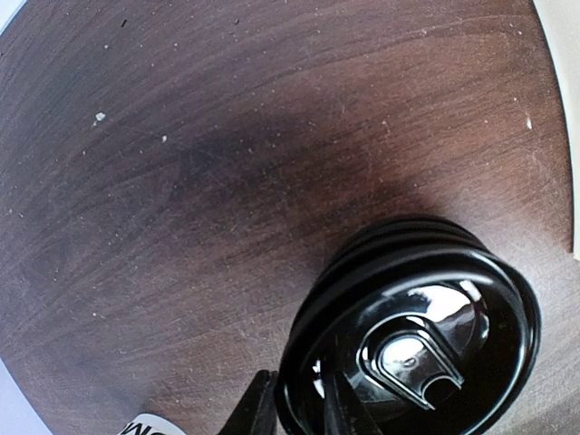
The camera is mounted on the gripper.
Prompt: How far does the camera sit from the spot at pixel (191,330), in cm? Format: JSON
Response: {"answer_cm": 17.6}

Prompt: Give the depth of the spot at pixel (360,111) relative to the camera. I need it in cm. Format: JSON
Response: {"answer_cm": 13.8}

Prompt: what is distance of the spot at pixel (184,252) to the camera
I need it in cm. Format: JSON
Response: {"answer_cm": 16.6}

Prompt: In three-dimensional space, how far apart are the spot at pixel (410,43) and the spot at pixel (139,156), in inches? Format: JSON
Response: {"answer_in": 6.4}

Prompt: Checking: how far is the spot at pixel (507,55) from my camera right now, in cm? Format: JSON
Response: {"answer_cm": 11.9}

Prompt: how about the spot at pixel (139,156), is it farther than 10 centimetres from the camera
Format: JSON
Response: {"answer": true}

